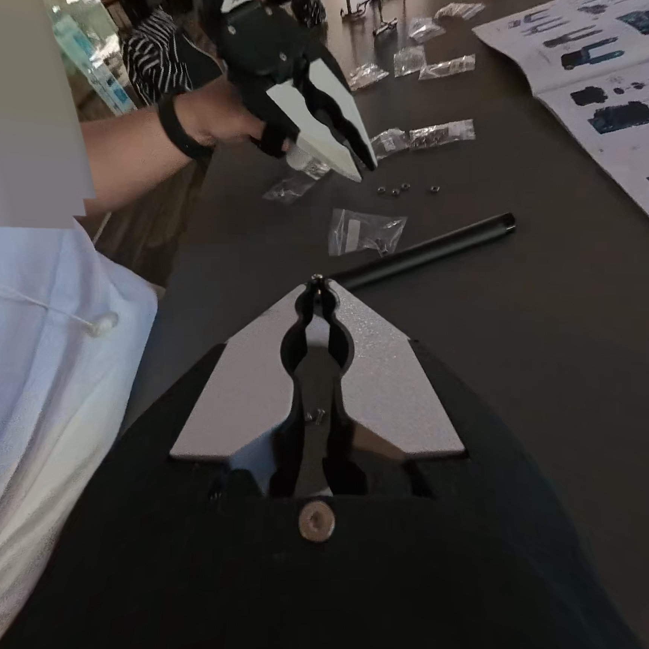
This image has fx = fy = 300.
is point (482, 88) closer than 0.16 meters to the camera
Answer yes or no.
no
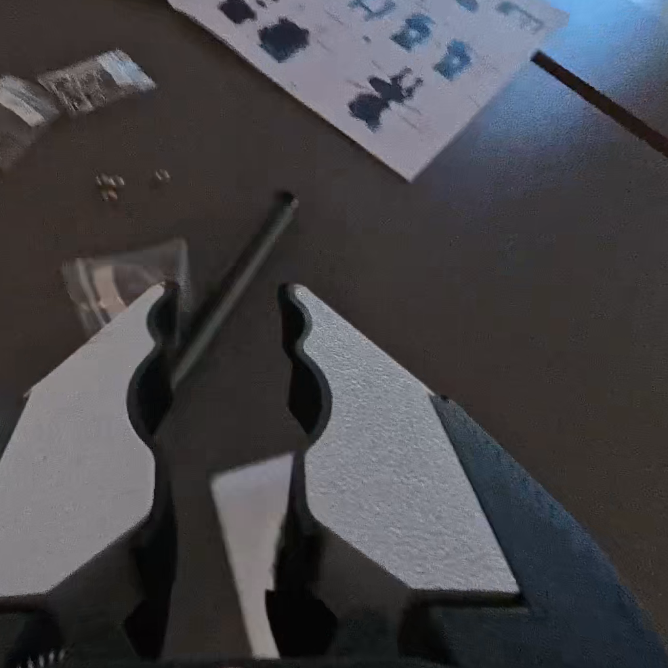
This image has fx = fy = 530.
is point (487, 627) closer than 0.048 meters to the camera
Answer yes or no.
no
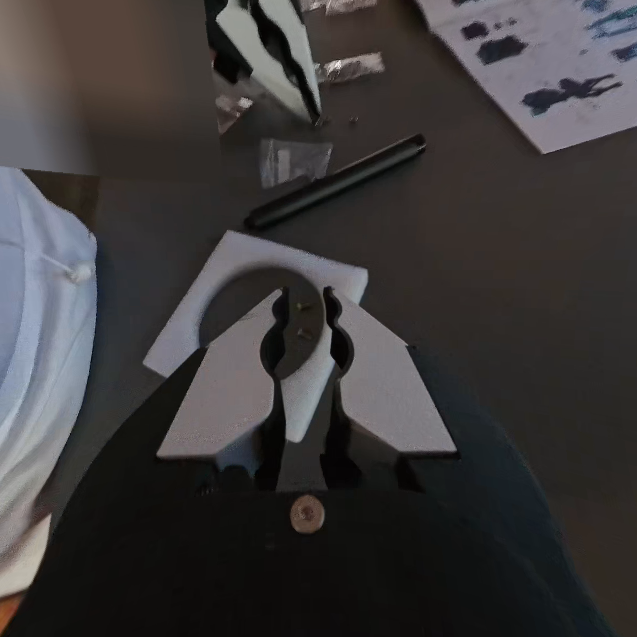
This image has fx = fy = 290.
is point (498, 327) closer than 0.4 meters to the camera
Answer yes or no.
yes
